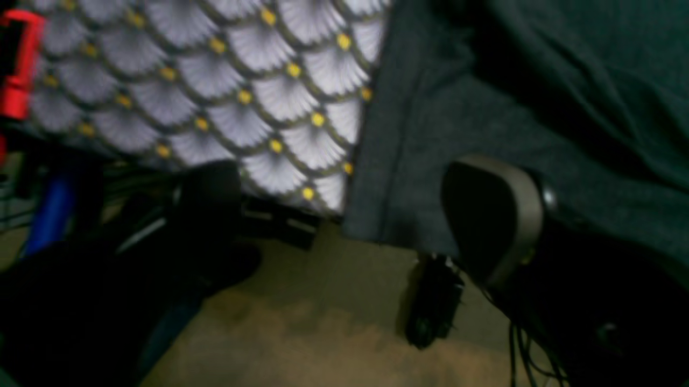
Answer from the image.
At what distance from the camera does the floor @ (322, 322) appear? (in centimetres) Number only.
96.4
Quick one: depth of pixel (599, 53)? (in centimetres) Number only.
14.5
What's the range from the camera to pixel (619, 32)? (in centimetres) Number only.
14.4
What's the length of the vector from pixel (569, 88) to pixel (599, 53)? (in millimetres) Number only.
30
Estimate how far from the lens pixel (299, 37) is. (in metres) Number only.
0.143
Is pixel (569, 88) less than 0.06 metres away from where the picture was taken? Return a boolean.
false
